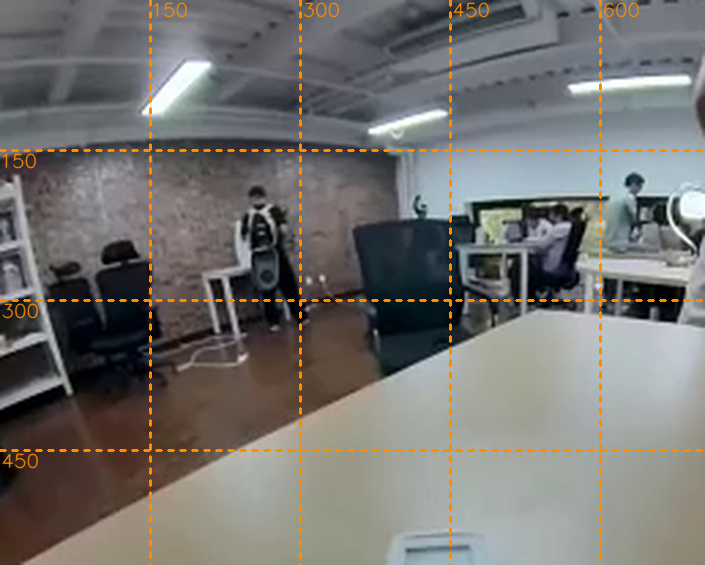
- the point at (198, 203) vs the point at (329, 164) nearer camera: point at (198, 203)
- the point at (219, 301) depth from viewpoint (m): 5.20
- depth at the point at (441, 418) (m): 0.36
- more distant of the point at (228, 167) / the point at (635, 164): point at (228, 167)
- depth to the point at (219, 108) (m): 4.90
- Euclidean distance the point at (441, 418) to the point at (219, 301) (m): 5.13
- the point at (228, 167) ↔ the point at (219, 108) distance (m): 0.71
